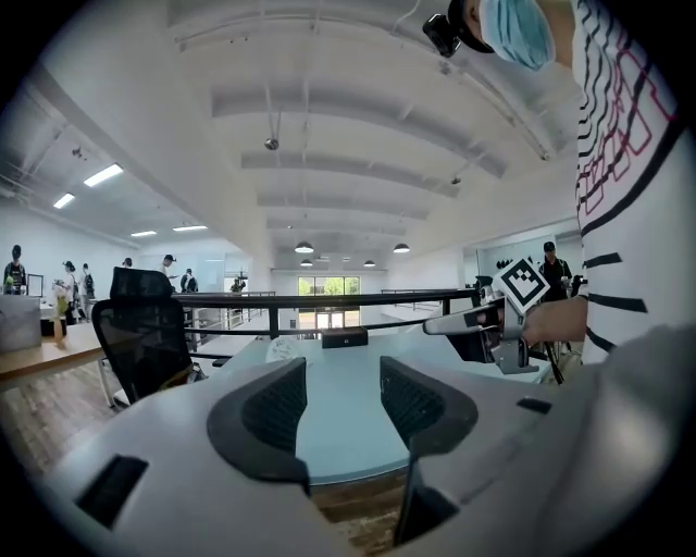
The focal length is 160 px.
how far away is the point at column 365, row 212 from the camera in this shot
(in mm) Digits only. 5254
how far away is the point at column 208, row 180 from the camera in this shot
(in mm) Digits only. 2038
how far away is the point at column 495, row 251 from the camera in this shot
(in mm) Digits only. 4423
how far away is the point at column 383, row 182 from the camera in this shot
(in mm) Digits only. 3956
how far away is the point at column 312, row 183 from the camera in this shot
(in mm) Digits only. 3898
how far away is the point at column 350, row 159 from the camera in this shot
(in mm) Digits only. 3262
